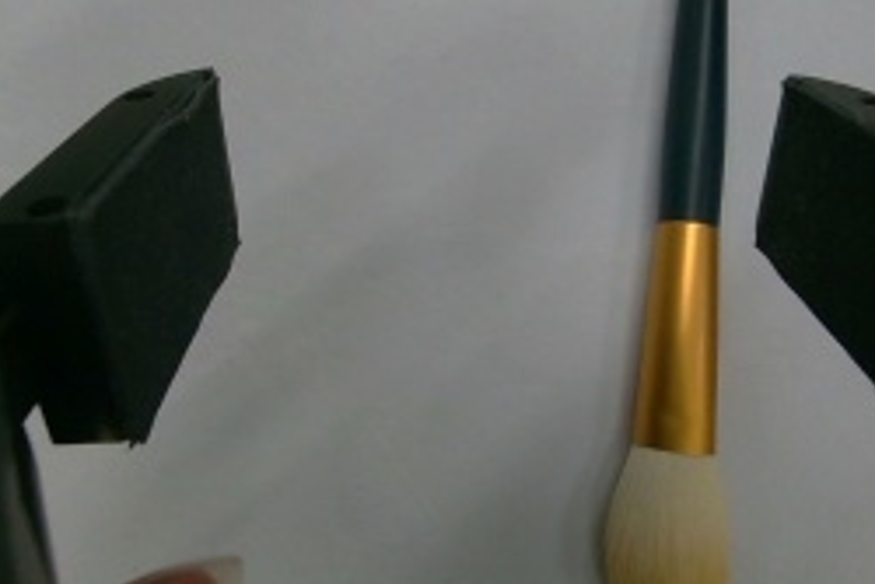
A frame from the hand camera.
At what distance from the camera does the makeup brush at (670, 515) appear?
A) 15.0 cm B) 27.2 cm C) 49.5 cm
A
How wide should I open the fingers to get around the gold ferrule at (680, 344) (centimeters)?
1.4 cm
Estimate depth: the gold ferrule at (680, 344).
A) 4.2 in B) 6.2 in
B
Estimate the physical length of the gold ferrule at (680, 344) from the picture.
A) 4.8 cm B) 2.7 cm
A
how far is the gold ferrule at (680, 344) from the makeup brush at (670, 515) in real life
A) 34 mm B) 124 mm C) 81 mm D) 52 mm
A
